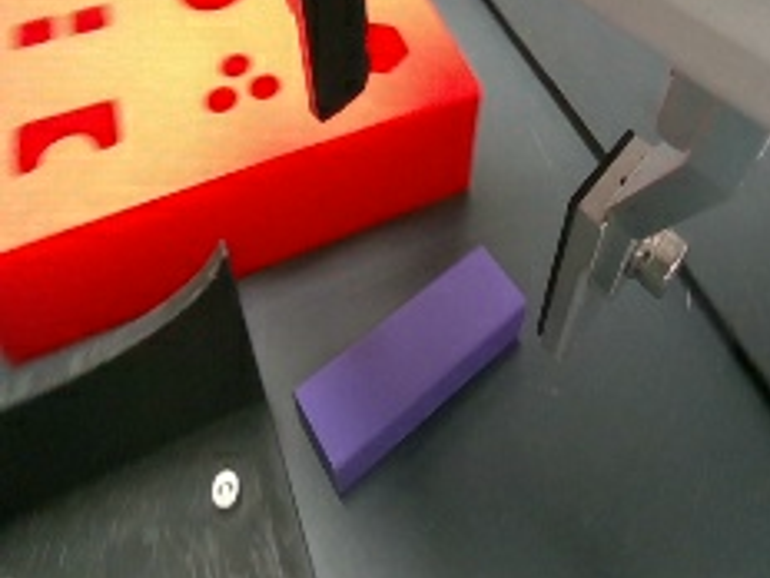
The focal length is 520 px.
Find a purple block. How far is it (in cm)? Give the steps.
Position in the image: (370, 396)
Endpoints: (316, 444), (504, 275)
Apparent size = sqrt((504 - 316)^2 + (444 - 275)^2) = 253 px
Actual size: about 9.9 cm
Depth = focal length * actual size / apparent size = 520 * 9.9 / 253 = 20.3 cm
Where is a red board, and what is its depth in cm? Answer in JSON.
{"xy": [154, 111], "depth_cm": 23.1}
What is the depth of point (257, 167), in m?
0.220
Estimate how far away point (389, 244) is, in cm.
26.8
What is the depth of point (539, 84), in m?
0.337
